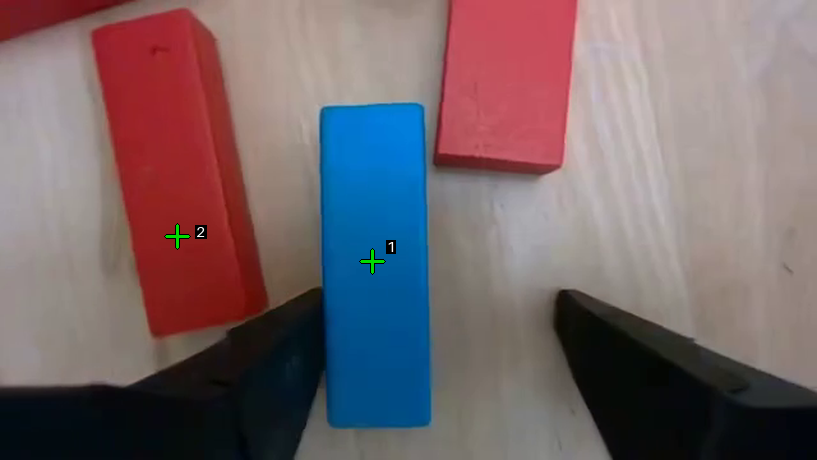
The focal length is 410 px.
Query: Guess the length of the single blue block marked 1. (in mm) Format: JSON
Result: {"answer_mm": 63}
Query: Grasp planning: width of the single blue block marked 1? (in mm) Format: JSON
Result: {"answer_mm": 20}
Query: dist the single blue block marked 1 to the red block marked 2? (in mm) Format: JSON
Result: {"answer_mm": 43}
